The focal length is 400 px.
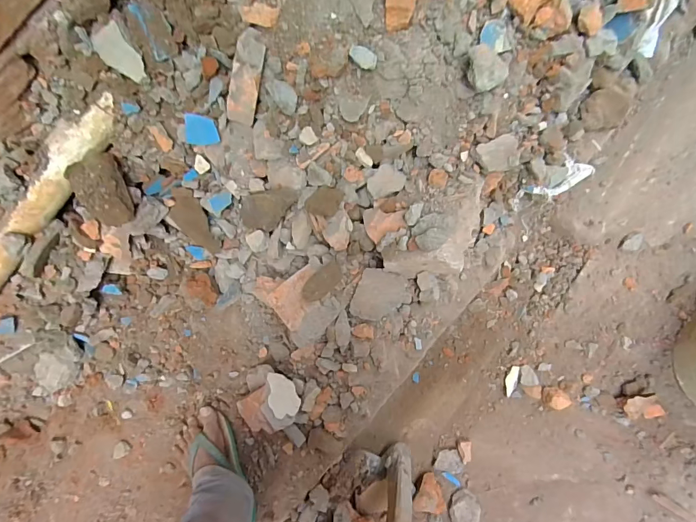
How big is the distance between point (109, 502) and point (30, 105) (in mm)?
784

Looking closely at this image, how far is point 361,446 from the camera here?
906mm

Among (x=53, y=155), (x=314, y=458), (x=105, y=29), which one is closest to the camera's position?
(x=105, y=29)

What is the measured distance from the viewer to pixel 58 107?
70.7cm

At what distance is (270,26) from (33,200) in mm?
500

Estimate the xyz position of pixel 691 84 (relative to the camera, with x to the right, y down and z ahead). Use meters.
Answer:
(0.797, -0.406, 0.895)

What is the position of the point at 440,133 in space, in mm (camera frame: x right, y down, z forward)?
(166, -222, 703)

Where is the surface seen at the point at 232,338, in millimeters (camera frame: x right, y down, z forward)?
(-244, 170, 861)

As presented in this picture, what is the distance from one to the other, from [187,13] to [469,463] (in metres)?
1.039

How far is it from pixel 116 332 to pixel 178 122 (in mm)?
445

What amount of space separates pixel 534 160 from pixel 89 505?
1.147 metres

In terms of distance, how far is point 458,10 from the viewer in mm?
662

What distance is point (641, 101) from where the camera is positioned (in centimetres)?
90.6

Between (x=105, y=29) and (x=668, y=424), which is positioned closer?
(x=105, y=29)

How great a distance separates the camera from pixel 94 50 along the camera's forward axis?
66.3 centimetres

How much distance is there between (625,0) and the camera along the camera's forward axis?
0.689 meters

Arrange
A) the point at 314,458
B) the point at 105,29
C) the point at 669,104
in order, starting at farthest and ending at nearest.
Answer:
the point at 669,104 → the point at 314,458 → the point at 105,29

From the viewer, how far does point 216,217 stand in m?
0.833

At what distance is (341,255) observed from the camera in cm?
77.8

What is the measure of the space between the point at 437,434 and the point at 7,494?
94.5 centimetres

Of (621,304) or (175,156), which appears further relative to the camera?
(621,304)

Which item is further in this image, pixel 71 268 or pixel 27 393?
pixel 27 393

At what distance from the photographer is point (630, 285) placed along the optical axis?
86.6 cm
